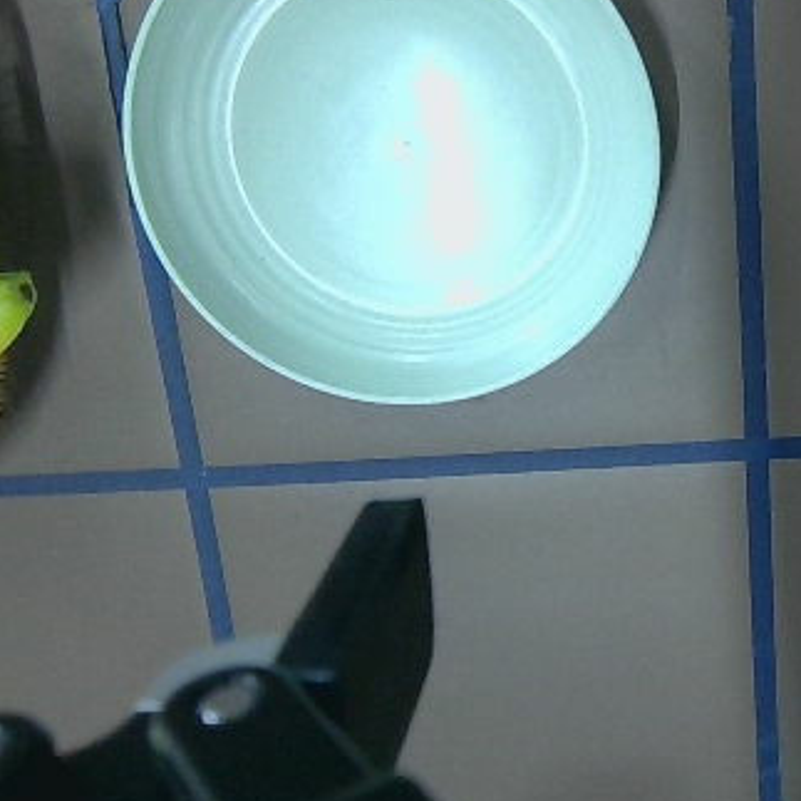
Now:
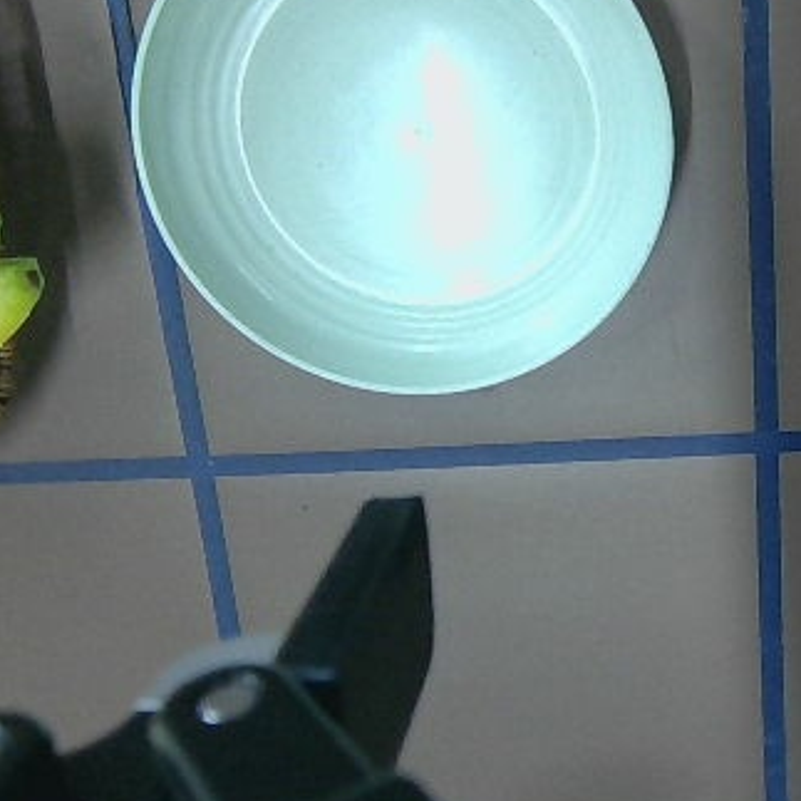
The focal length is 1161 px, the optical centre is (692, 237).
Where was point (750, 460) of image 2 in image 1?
[740, 466]
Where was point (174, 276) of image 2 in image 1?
[167, 290]
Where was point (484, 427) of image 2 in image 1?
[477, 436]
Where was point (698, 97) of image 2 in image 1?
[685, 106]
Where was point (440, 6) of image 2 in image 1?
[428, 18]
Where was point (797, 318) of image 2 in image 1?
[786, 324]
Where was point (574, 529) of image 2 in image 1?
[566, 536]
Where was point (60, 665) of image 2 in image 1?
[57, 676]
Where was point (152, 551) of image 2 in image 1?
[147, 562]
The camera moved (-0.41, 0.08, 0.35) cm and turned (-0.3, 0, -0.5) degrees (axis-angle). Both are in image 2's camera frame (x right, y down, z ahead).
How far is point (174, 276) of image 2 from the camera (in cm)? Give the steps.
Match in image 1: (167, 290)
Lens distortion: small
Without the rotation = (167, 290) rotated by (0.3, 0, 0.5) degrees = (167, 279)
Shift in x = 167 - 174 = -7 px, too small to triangulate
Depth by eye ≈ 46.4 cm
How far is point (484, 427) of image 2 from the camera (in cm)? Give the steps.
Match in image 1: (477, 436)
Lens distortion: small
Without the rotation = (477, 436) rotated by (0.3, 0, 0.5) degrees = (475, 428)
Shift in x = 475 - 484 = -9 px, too small to triangulate
Depth by eye ≈ 48.3 cm
